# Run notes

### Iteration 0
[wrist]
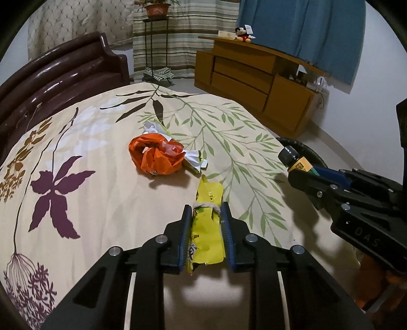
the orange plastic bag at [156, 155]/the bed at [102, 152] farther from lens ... bed
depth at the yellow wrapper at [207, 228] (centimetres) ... 10.6
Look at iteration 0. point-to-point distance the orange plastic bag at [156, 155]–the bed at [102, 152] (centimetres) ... 9.7

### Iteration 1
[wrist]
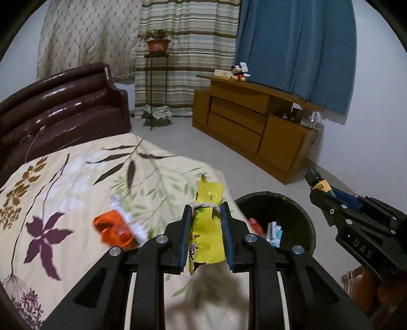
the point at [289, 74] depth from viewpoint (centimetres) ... 121.4
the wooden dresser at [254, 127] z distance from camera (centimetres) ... 124.7
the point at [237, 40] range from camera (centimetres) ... 138.9

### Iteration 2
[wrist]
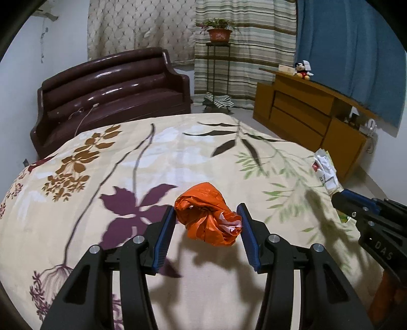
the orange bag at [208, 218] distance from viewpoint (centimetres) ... 10.4

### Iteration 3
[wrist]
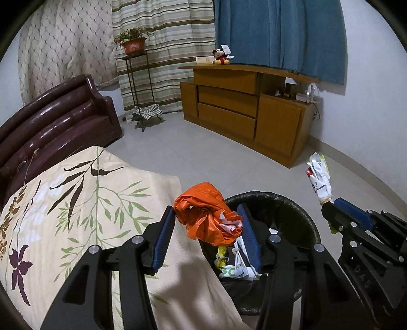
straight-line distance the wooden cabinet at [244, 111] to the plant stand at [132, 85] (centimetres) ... 149.9
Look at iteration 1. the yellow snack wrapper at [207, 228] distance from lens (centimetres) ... 10.7
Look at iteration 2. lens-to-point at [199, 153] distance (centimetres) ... 26.5
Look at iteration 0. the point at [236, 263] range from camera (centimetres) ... 6.5
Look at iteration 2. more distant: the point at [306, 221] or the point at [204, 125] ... point at [204, 125]
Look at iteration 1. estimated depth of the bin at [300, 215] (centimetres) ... 36.0
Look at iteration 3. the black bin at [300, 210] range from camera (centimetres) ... 26.7
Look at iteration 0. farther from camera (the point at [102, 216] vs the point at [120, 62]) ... point at [120, 62]
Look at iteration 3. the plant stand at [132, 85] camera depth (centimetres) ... 164.3
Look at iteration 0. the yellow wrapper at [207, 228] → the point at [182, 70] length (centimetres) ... 227.8
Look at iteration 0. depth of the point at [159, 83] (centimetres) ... 173.3
